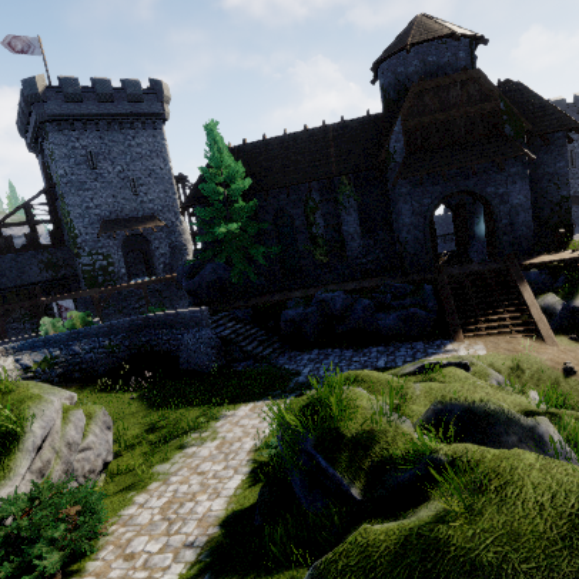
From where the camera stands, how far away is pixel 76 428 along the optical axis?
32.1ft

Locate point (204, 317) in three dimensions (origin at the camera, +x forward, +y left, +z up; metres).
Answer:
(19.63, 3.67, -1.23)

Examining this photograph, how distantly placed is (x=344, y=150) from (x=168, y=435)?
1967 cm

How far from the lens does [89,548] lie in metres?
6.71

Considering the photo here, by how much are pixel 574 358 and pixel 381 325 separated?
22.7 feet

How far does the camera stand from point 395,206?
23330 mm

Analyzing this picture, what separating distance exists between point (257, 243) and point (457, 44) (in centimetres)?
1518

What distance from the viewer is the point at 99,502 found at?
7621 mm

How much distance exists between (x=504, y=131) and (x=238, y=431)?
61.9ft

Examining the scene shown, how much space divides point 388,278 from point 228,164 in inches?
424

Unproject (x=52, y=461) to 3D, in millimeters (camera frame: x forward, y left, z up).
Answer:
(8842, 4709, -3417)

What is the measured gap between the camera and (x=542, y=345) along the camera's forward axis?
16.1 metres

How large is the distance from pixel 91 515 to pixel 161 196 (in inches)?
1507

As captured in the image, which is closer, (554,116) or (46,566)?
(46,566)

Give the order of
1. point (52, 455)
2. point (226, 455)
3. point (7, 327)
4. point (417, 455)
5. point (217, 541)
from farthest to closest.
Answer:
point (7, 327) > point (226, 455) > point (52, 455) > point (217, 541) > point (417, 455)

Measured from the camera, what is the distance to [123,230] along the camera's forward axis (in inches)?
1578

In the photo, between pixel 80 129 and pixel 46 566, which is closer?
pixel 46 566

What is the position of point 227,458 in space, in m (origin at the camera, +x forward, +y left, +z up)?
(10.08, 1.40, -3.82)

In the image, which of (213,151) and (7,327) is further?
(7,327)

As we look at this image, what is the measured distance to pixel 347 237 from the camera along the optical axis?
26836mm

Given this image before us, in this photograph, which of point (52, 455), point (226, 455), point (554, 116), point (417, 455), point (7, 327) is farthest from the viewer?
point (7, 327)

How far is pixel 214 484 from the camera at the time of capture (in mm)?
8869

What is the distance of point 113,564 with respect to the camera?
666 centimetres
